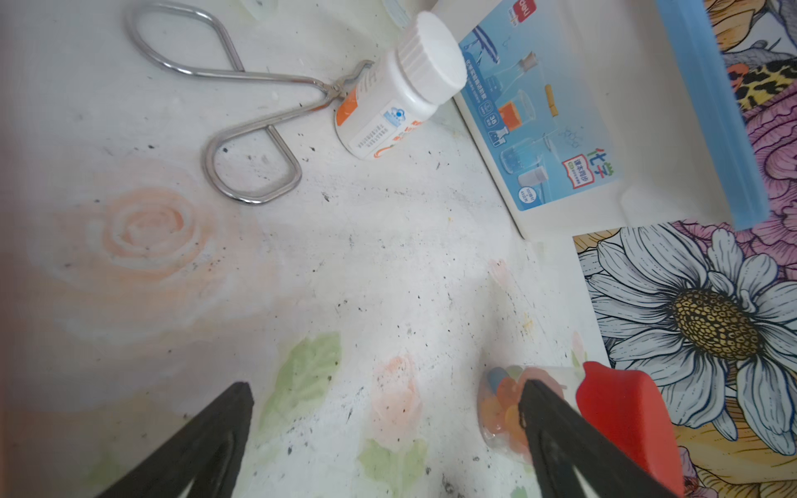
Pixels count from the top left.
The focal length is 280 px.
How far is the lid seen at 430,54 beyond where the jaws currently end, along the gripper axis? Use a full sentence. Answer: In the pointing direction, the distance still to close between the jaws and the lid seen at 430,54 is 4.2 inches.
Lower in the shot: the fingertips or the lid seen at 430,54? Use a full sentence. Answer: The fingertips are lower in the shot.
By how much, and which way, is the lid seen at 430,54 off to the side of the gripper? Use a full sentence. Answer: The sideways correction needed to align the end effector with the lid seen at 430,54 is 0.8 inches to the right.
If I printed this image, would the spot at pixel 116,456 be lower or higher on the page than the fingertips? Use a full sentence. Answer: The spot at pixel 116,456 is lower in the image.
